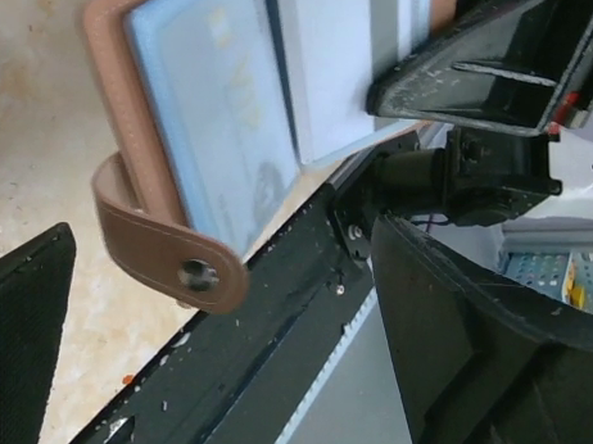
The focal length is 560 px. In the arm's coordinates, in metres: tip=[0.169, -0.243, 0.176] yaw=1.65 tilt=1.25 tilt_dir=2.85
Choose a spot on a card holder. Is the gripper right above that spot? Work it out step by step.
Card holder: at (152, 243)
Spot straight below the gripper: (182, 236)
Offset right in the picture ≈ -0.018 m
Offset up in the picture ≈ -0.004 m
Picture right, in the arm's axes = (cos(yaw), sin(yaw)) = (cos(1.65), sin(1.65)) = (-0.079, 0.997)
Picture up, in the arm's axes = (-sin(yaw), cos(yaw)) = (-0.997, -0.079)
Move = offset right * picture right + offset up * picture up = -0.018 * (-0.079, 0.997) + (-0.004) * (-0.997, -0.079) = (0.005, -0.018) m
New position = tip + move = (0.169, -0.243) + (0.005, -0.018) = (0.174, -0.261) m
Distance to move = sqrt(0.005^2 + (-0.018)^2) = 0.019 m
Lined up (within 0.02 m)? 0.019 < 0.02, so yes
